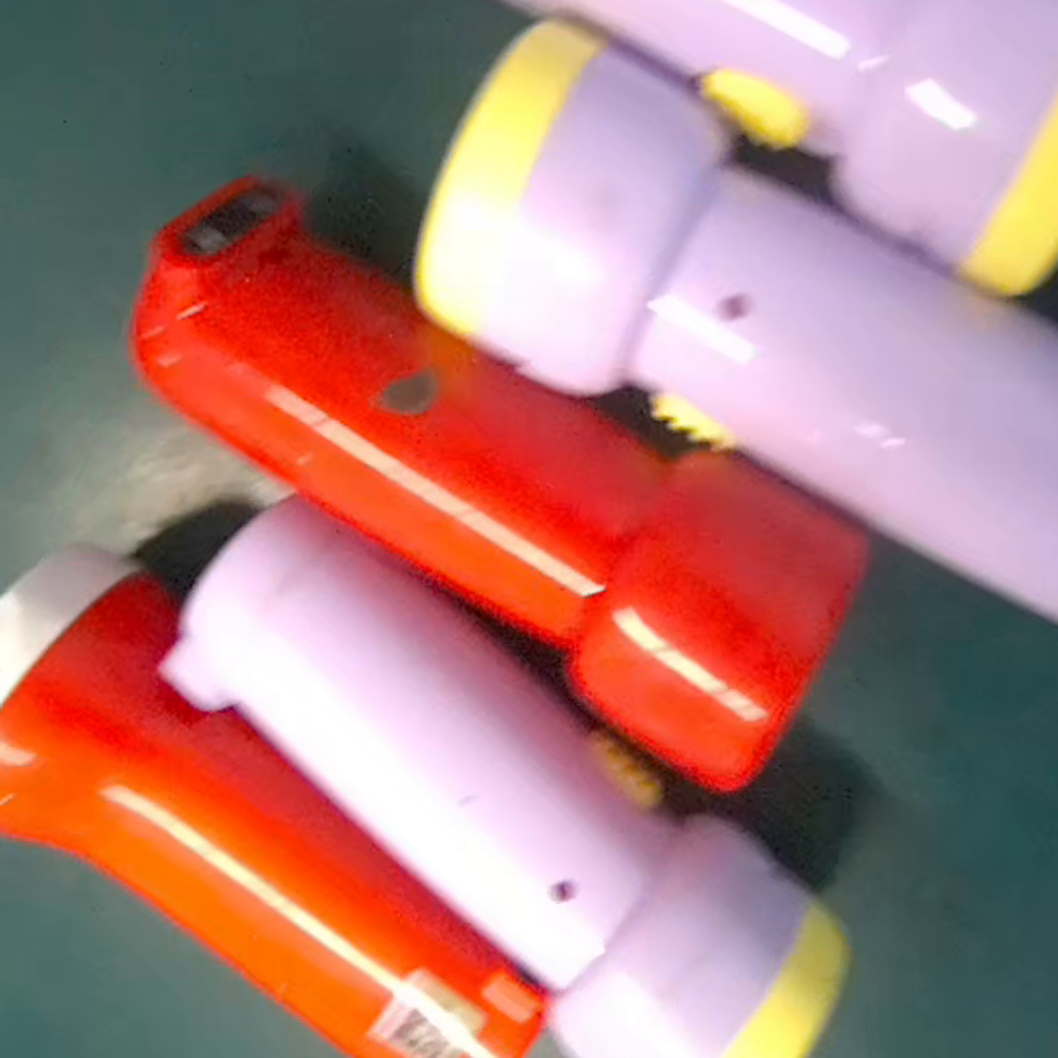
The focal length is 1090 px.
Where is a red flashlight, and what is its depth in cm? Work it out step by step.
Position in the image: (686, 573)
Edges: (146, 281), (813, 675)
Apparent size = sqrt((813 - 146)^2 + (675 - 281)^2) = 775 px
Real size ≈ 11.9 cm
Depth = focal length * real size / apparent size = 1090 * 11.9 / 775 = 16.7 cm
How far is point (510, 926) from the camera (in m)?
0.183
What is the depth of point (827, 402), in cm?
16.1
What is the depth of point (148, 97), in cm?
20.4
